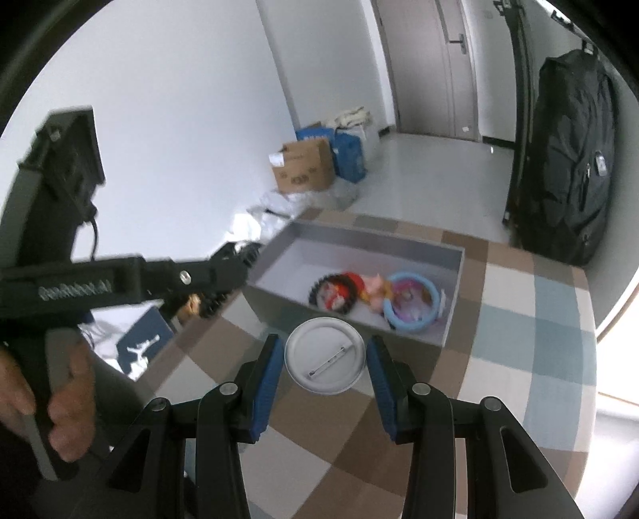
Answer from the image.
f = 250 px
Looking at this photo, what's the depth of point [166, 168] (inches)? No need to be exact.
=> 30
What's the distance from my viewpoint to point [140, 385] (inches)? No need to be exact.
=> 8
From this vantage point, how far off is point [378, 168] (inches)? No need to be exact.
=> 60
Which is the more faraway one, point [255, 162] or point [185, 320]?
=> point [255, 162]
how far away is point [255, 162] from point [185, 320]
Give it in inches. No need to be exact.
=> 31
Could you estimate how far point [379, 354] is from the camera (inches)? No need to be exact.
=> 4
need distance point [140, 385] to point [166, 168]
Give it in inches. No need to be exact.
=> 35
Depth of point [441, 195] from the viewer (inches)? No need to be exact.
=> 45
